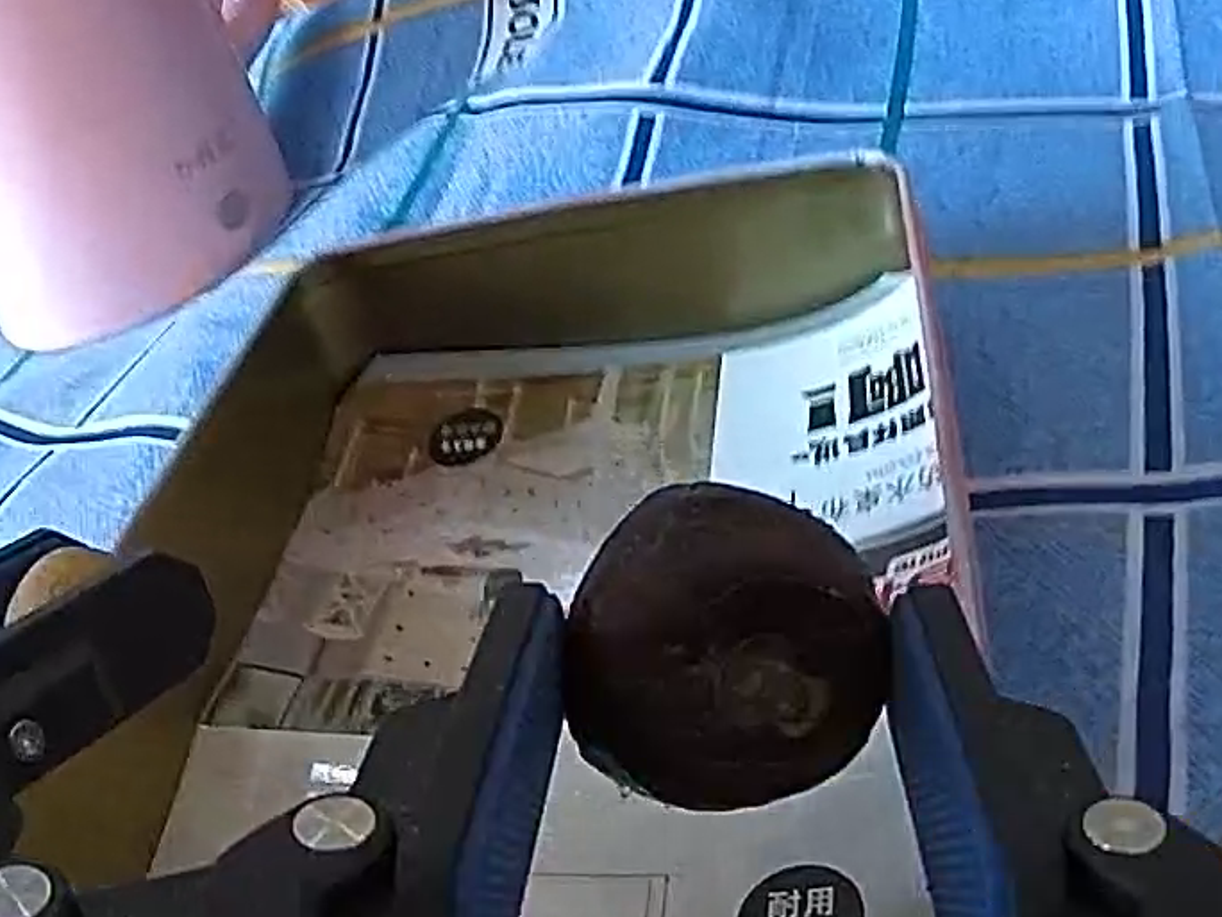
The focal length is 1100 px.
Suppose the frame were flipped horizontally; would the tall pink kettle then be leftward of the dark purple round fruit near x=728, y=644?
no
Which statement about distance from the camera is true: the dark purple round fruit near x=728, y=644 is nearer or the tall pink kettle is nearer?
the dark purple round fruit is nearer
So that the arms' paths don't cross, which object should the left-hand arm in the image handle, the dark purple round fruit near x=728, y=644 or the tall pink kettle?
the tall pink kettle
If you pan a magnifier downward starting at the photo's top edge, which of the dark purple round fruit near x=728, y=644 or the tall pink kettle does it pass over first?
the tall pink kettle
